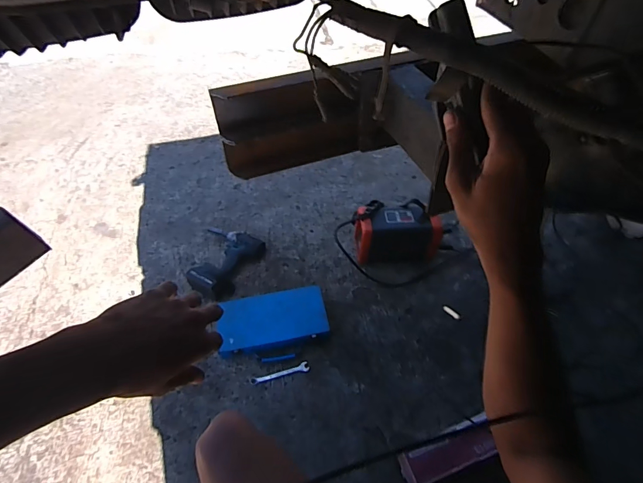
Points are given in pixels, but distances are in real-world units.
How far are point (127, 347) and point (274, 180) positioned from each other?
1158 millimetres

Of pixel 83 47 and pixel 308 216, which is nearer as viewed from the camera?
pixel 308 216

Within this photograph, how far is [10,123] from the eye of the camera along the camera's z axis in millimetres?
1617

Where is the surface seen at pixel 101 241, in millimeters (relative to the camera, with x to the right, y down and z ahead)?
(-713, -1, 1201)

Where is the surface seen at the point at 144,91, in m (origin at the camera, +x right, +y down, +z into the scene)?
(-0.947, -0.803, 1.976)

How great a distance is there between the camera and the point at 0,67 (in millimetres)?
2037

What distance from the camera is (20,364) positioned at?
0.22 metres

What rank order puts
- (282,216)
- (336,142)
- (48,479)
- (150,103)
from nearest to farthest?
(336,142) < (48,479) < (282,216) < (150,103)

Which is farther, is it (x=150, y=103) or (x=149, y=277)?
(x=150, y=103)

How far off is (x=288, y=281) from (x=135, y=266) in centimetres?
47.8

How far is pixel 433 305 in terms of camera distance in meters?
1.08

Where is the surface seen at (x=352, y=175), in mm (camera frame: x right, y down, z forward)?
(116, -246, 1401)

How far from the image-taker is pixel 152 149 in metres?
1.51

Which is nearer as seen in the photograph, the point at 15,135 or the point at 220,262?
the point at 220,262

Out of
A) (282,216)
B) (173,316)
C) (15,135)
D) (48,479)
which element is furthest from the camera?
(15,135)

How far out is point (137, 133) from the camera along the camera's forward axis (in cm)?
164.0

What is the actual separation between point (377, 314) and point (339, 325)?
0.12 metres

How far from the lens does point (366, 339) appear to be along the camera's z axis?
1.02 meters

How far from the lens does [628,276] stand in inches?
42.67

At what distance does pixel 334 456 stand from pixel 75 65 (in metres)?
2.29

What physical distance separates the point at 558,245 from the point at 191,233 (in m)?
1.17

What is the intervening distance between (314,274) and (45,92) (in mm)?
1771

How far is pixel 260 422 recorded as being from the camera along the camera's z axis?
2.921 feet
